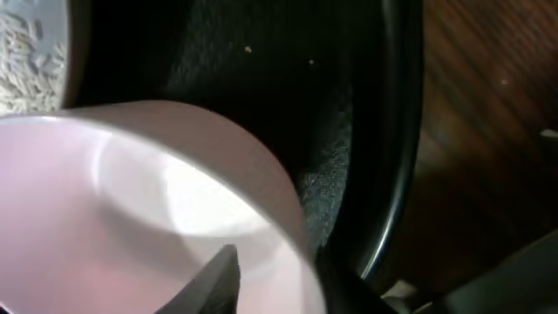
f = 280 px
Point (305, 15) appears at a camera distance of eighty-five millimetres.
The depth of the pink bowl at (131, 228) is one hundred seventeen millimetres.
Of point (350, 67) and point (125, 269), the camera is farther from point (125, 269).
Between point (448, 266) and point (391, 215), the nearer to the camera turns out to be point (391, 215).
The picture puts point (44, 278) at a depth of ninety-five millimetres.
